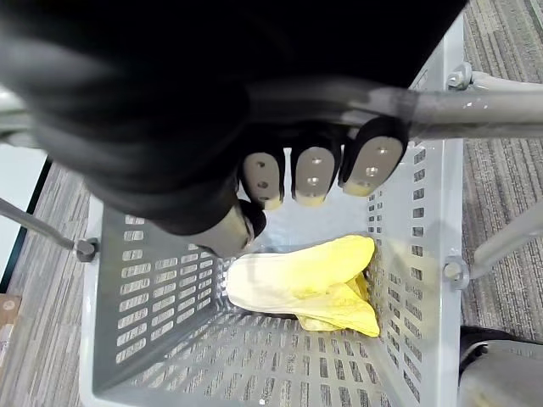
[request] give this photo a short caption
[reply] robot hand reaching into a laundry basket
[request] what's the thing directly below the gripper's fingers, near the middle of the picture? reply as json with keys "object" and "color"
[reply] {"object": "folded cloth", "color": "yellow"}
[request] Need the farther of the point at (107, 86) and the basket at (151, 281) from the camera.
[reply] basket at (151, 281)
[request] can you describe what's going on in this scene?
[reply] a black robotic hand with metal-tipped fingers is hanging over a grey plastic basket with slotted sides. a yellow piece of fabric lies bunched up inside it. the basket is held by a metal tube frame, and there's grey streaky flooring around it.
[request] Now find how far the point at (439, 192) is from the basket at (151, 281). Measure in inches. Digits only.
[reply] 10.4
